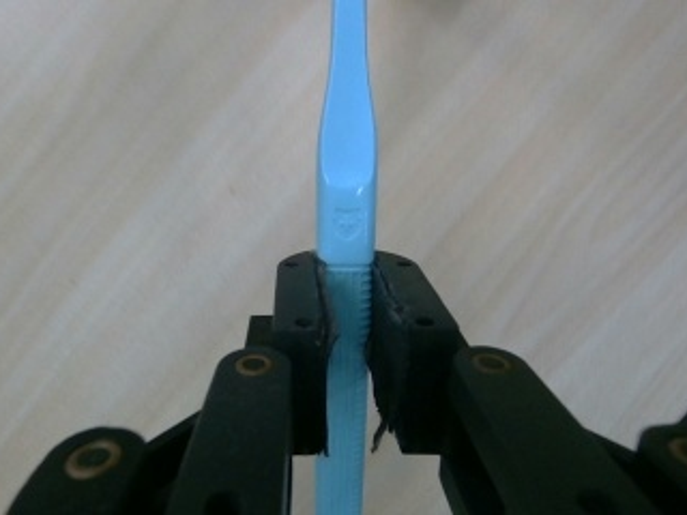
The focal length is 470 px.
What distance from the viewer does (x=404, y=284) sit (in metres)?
0.09

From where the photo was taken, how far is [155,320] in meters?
0.18

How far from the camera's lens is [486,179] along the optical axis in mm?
185

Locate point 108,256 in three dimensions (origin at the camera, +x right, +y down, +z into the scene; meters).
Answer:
(-0.097, 0.000, 0.184)

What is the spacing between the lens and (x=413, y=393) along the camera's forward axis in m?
0.08

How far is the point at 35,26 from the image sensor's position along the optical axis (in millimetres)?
188

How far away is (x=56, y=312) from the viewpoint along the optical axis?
7.21 inches

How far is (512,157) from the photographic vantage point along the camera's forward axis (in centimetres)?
18.5

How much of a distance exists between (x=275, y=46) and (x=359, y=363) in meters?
0.14

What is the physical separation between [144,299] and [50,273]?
0.04 m

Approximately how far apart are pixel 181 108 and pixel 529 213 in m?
0.14

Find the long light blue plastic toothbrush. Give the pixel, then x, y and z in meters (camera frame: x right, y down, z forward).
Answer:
(344,162), at (0.000, -0.019, 0.093)

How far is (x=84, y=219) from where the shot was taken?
184 mm

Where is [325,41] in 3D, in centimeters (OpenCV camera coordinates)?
(-0.8, -8.7, 18.6)

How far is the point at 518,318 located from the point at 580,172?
6.1 centimetres
